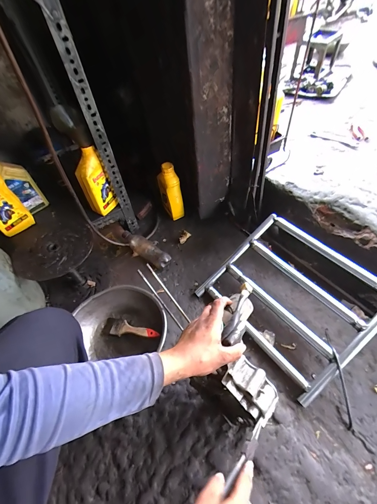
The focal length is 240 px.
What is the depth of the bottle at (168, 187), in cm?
93.0
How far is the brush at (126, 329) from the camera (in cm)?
70.5
